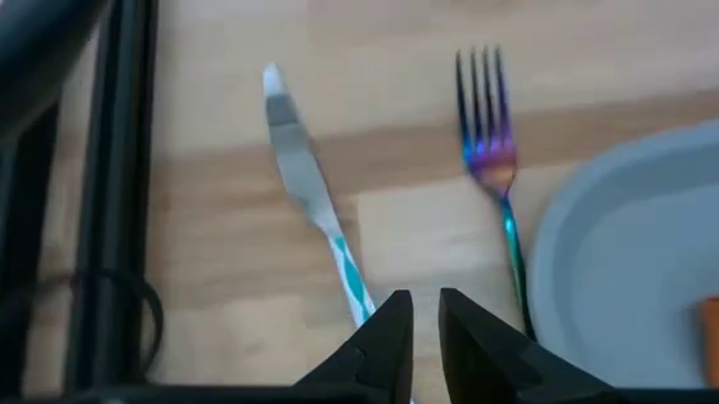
Which should a helper touch first if told to work through the objects from left to right in this photo, the fork @ x=489, y=149 or the knife @ x=301, y=174?
The knife
If the photo were rotated 180 degrees, which side would the fork @ x=489, y=149 end up on, right or left?
Left
